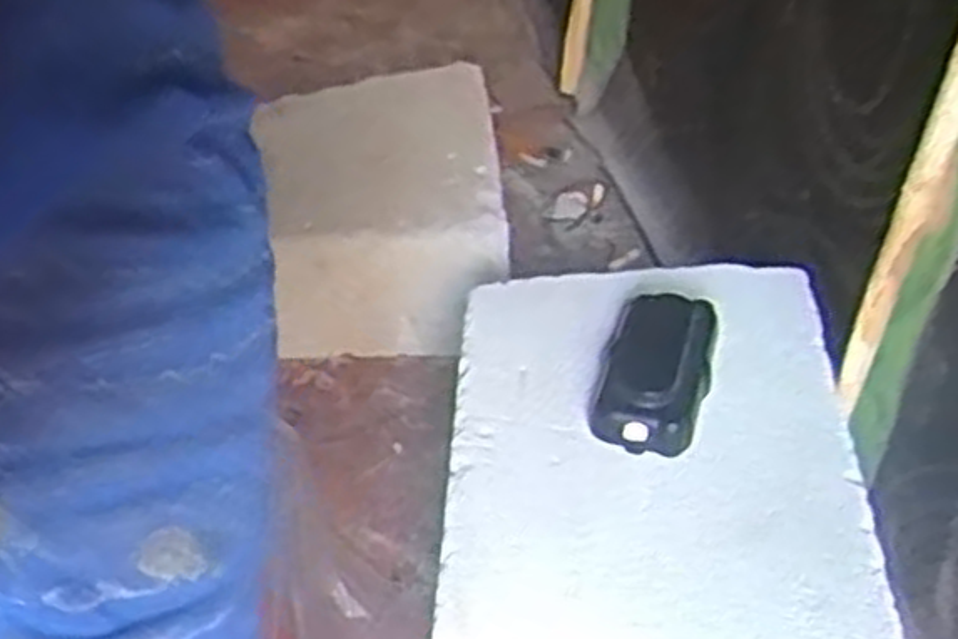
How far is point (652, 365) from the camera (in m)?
0.56
